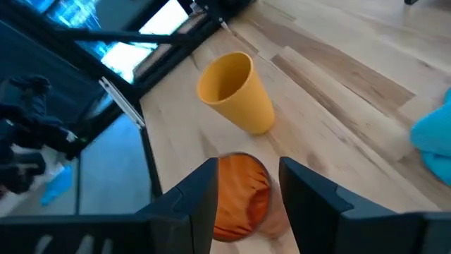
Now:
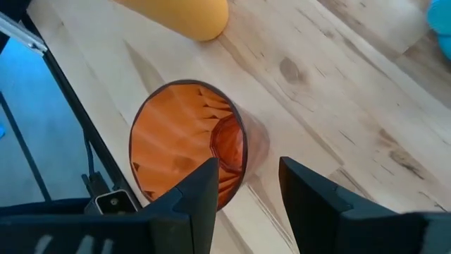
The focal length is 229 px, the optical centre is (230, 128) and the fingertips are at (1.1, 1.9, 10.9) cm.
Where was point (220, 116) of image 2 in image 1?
[256, 187]
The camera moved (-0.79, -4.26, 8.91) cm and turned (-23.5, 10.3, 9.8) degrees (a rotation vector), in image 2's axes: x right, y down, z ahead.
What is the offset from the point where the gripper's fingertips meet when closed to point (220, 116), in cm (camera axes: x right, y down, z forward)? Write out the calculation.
Match in image 1: (256, 187)
Lens distortion: small
Without the rotation = (256, 187) rotated by (23.5, -10.3, -9.8) degrees = (216, 90)
Parallax in y = 90 − 116 = -26 px
Pixels from centre = 90 − 128 = -38 px
Depth = (focal length × move down − pixels from centre × move ahead) / parallax = (229 × (-4.26) − (-38) × 8.91) / (-26) = (-975.54 − (-338.58)) / (-26) = -636.96 / (-26) = 24.5 cm
Right of the camera = (x − centre x) × depth / focal length = (220 − 230) × 24.5 / 229 = -1.1 cm
Down from the camera = (y − centre y) × depth / focal length = (116 − 128) × 24.5 / 229 = -1.3 cm
From the fingertips = (right, down, depth) − fingertips = (-1.1, -1.3, 24.5) − (1.1, 1.9, 10.9) = (-2.2, -3.2, 13.6) cm
Between the fingers? no
